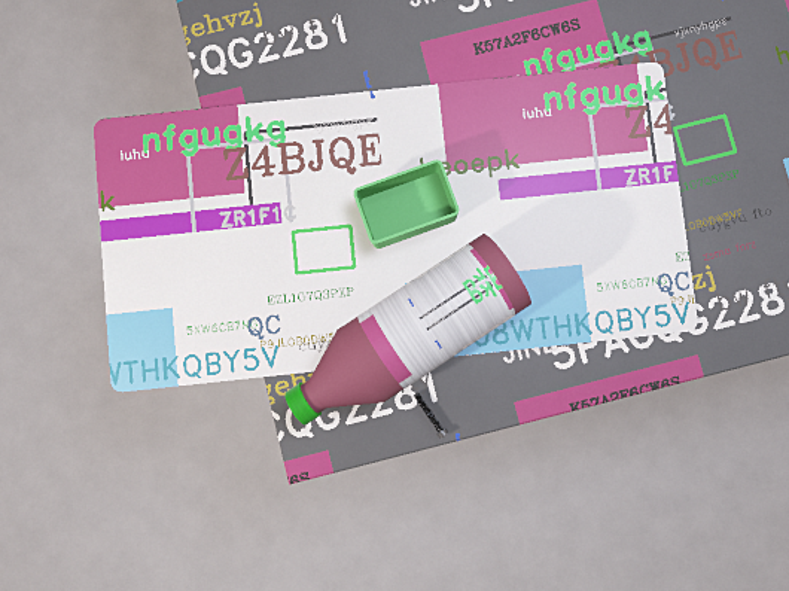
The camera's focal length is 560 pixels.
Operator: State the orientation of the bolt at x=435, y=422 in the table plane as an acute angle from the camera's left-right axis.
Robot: 56°
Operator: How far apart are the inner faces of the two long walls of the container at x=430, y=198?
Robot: 1.7 inches
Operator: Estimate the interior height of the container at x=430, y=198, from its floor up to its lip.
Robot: 1.3 inches
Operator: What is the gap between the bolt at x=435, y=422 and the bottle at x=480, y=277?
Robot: 0.8 inches
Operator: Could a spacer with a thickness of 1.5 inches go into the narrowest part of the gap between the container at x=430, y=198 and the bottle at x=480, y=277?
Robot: no
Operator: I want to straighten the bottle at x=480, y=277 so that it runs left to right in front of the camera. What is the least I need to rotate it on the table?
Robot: 33°
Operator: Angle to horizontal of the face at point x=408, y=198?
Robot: 0°
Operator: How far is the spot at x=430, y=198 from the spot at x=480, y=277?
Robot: 4.0 inches
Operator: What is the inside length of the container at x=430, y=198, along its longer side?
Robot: 2.8 inches
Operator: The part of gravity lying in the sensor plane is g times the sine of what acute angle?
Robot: 3°
